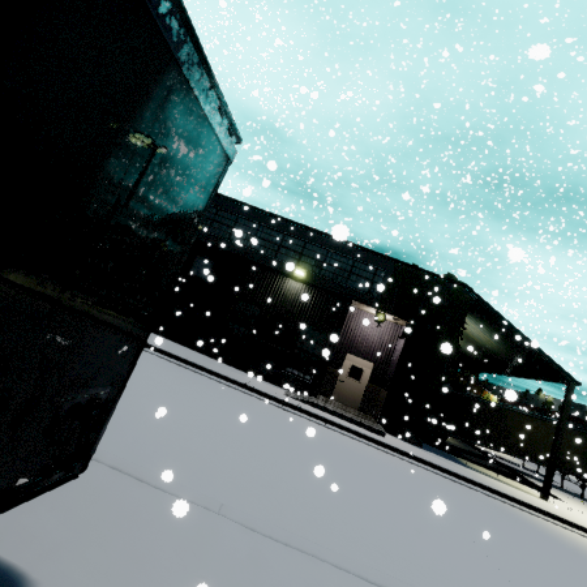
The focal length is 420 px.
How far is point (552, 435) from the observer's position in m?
27.3

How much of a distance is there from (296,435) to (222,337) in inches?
358

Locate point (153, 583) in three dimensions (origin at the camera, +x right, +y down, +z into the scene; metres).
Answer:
(-1.18, 2.41, 3.89)

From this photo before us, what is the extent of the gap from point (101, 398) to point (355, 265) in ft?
62.4

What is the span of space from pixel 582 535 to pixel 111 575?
60.6 ft

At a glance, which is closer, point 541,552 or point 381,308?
point 541,552

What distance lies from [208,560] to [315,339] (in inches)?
654

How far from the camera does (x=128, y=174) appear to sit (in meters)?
2.29

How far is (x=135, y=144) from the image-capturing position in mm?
2228

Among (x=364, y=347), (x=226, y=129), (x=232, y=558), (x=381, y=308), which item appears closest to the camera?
(x=226, y=129)

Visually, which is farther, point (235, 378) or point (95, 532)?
point (235, 378)

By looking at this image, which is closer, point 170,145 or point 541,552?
point 170,145

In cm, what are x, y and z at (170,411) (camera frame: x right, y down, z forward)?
(-286, 266, 1019)

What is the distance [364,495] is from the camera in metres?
10.0

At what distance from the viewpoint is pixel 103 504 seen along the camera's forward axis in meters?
4.73

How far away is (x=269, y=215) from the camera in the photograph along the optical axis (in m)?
21.8

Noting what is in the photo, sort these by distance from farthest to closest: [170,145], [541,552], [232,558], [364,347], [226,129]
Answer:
[364,347]
[541,552]
[232,558]
[226,129]
[170,145]

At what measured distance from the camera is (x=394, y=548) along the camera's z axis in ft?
25.1

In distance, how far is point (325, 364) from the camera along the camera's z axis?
67.8 feet

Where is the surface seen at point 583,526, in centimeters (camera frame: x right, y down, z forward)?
(1091, 858, 1663)

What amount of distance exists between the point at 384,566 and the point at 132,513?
404 centimetres

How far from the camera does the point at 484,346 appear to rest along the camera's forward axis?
25.8 metres

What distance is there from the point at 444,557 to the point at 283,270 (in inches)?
585
